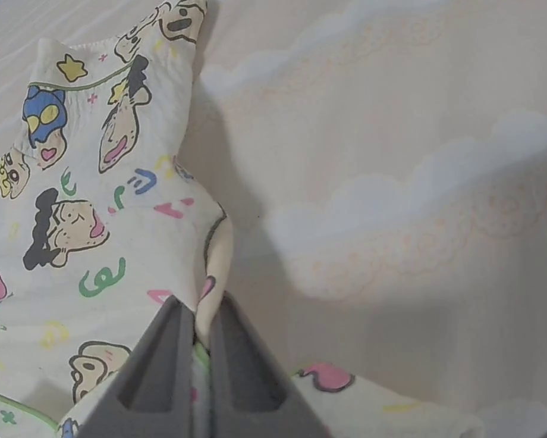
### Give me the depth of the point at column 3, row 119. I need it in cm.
approximately 21.4 centimeters

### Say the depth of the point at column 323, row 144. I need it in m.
approximately 0.106 meters

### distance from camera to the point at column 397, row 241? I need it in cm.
approximately 9.1 centimeters

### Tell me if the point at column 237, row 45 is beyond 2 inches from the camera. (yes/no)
yes

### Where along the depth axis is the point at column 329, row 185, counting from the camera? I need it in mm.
approximately 102 millimeters

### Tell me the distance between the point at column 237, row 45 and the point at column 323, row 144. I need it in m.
approximately 0.071 meters

